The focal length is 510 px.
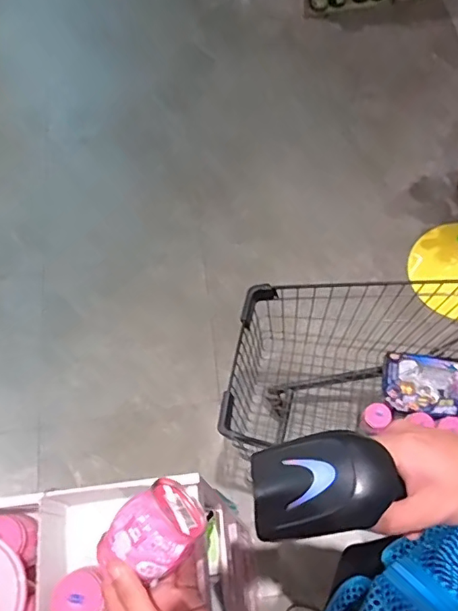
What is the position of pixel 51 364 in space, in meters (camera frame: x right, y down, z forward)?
(-0.610, 0.208, 1.775)

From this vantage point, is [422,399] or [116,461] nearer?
[422,399]

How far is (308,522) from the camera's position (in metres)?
0.330

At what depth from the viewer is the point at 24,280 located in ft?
6.366

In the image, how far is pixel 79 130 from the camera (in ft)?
7.297

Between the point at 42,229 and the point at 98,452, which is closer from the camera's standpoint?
the point at 98,452

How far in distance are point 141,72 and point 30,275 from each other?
1.106 meters

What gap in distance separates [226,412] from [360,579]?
1.539 ft

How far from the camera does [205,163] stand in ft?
7.098

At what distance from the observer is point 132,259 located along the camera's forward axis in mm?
1901

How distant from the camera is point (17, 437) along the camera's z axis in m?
1.703

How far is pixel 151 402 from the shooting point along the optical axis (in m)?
1.726

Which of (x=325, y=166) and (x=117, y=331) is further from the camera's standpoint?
(x=325, y=166)

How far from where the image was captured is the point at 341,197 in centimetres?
207.5

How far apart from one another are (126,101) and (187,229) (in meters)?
0.774

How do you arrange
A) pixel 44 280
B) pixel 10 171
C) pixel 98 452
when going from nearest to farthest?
pixel 98 452
pixel 44 280
pixel 10 171

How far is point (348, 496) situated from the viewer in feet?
1.073

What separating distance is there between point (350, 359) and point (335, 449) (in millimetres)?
932

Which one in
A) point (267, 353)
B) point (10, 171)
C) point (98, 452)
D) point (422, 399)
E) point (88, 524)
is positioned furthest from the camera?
point (10, 171)

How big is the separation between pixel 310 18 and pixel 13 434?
215.7cm

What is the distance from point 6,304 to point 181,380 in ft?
2.344

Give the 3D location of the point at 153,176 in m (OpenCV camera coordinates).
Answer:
(-0.292, -0.498, 2.099)

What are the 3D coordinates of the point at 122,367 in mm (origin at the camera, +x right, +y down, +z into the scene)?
(-362, 215, 1759)
